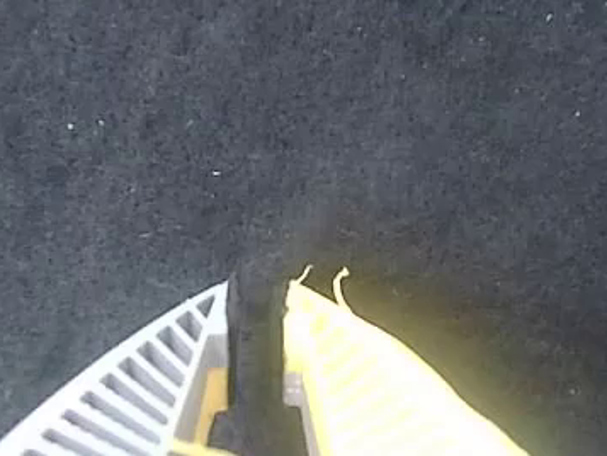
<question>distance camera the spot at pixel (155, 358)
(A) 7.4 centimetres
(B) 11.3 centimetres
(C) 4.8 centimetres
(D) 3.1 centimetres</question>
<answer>B</answer>
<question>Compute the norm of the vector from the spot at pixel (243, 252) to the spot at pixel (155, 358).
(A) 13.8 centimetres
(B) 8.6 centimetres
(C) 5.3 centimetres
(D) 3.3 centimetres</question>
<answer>D</answer>
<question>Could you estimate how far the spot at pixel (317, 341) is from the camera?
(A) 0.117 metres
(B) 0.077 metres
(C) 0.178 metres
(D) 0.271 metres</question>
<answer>A</answer>
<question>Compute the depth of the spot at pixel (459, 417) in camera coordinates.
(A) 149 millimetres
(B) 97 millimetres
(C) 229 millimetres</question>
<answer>B</answer>
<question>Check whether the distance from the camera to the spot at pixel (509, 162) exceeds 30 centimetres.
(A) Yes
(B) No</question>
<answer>B</answer>
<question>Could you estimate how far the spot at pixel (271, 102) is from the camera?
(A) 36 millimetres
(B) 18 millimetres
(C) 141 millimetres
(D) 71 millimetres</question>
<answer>C</answer>
